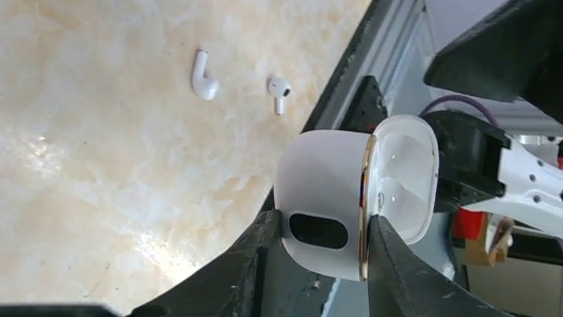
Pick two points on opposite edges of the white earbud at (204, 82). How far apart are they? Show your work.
Physical span ≈ 2.6 cm
Edges: (195, 60), (211, 98)
Apparent span = sqrt((211 - 195)^2 + (98 - 60)^2) = 41 px
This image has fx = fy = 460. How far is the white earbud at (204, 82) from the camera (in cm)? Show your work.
Depth = focal length * physical span / apparent span = 460 * 2.6 / 41 = 29.2 cm
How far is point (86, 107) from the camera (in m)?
0.238
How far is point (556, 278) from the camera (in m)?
4.214
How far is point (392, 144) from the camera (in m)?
0.149
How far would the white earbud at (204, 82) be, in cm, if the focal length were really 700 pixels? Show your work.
Depth = focal length * physical span / apparent span = 700 * 2.6 / 41 = 44.4 cm
